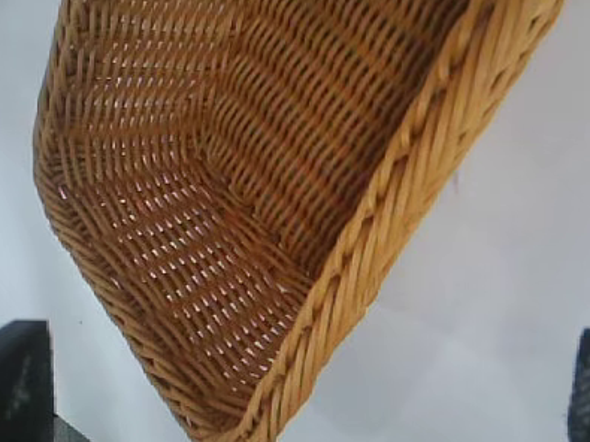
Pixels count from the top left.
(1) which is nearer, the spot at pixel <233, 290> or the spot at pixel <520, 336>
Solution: spot at pixel <520, 336>
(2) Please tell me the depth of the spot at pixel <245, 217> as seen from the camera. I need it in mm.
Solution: 373
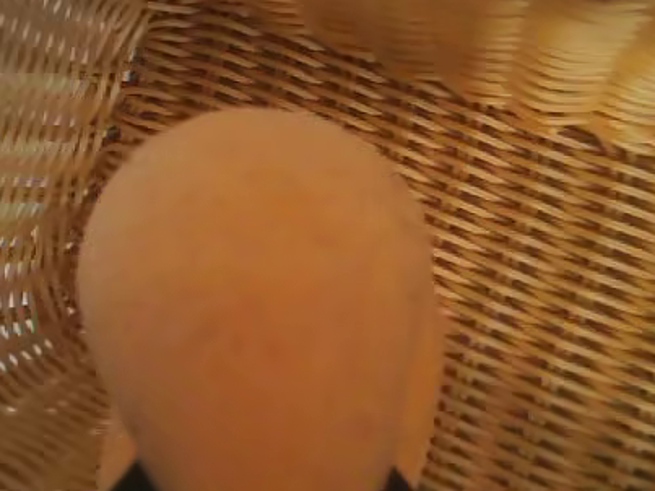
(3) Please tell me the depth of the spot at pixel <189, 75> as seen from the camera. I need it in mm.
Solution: 269
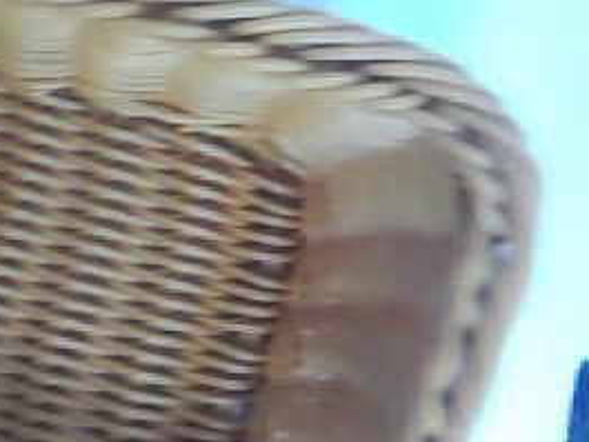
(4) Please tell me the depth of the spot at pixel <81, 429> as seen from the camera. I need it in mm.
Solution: 310
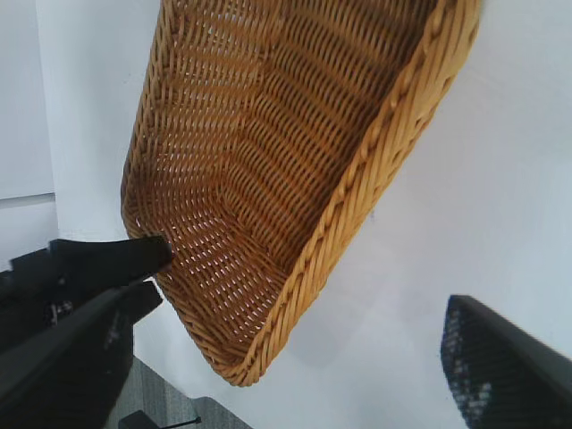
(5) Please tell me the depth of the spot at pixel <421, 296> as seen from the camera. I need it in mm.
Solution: 278
